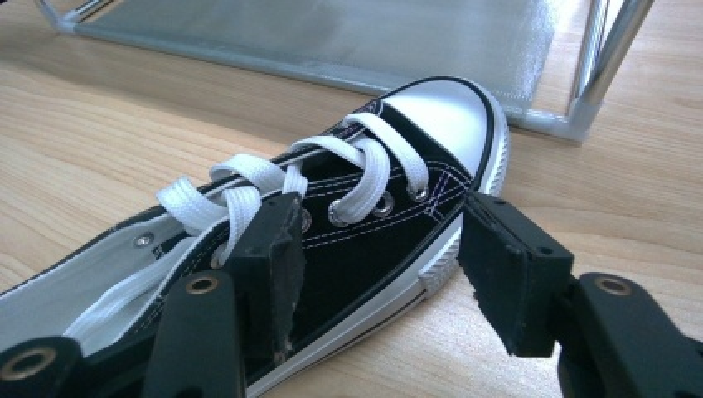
| the point at (x=272, y=77) depth (from camera) (inches) | 10.9 |
| the point at (x=181, y=150) depth (inches) | 9.5 |
| the sneaker at (x=440, y=116) depth from viewpoint (inches) | 6.6 |
| depth order the point at (x=189, y=140) vs the point at (x=528, y=208) - farther | point at (x=189, y=140) |
| measured depth of the point at (x=596, y=249) (inches) | 6.6 |
| range to the point at (x=304, y=304) (inches) | 5.2 |
| the point at (x=503, y=359) distance from lens (inches) | 5.8 |
